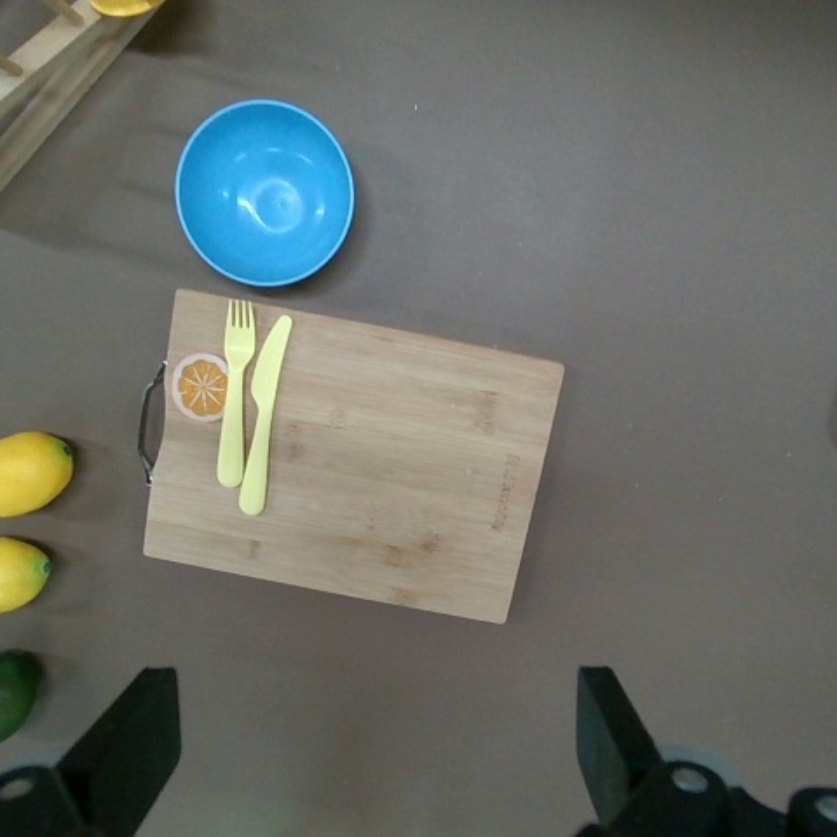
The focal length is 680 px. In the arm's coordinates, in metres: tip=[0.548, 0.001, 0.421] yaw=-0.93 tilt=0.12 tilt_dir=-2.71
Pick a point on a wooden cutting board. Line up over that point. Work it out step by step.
Wooden cutting board: at (410, 436)
Spot straight below the gripper: (422, 399)
Error right in the image ~ -0.010 m
Error up in the image ~ -0.032 m
Image right, in the arm's axes = (cos(yaw), sin(yaw)) = (cos(-0.93), sin(-0.93)) = (0.598, -0.802)
Image up, in the arm's axes = (-sin(yaw), cos(yaw)) = (0.802, 0.598)
Move = error right * image right + error up * image up = -0.010 * (0.598, -0.802) + (-0.032) * (0.802, 0.598) = (-0.032, -0.011) m
Goal = tip + move = (0.548, 0.001) + (-0.032, -0.011) = (0.516, -0.010) m
Distance to move = sqrt((-0.032)**2 + (-0.011)**2) = 0.034 m
Lined up to begin with (within 0.02 m)? 0.034 >= 0.02, so no
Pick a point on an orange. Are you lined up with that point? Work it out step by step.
Orange: at (197, 384)
Spot straight below the gripper: (422, 399)
Error right in the image ~ -0.187 m
Error up in the image ~ 0.016 m
Image right, in the arm's axes = (cos(yaw), sin(yaw)) = (cos(-0.93), sin(-0.93)) = (0.598, -0.802)
Image up, in the arm's axes = (-sin(yaw), cos(yaw)) = (0.802, 0.598)
Move = error right * image right + error up * image up = -0.187 * (0.598, -0.802) + 0.016 * (0.802, 0.598) = (-0.099, 0.160) m
Goal = tip + move = (0.548, 0.001) + (-0.099, 0.160) = (0.449, 0.161) m
Distance to move = sqrt((-0.099)**2 + 0.160**2) = 0.188 m
Lined up (within 0.02 m)? 0.188 >= 0.02, so no
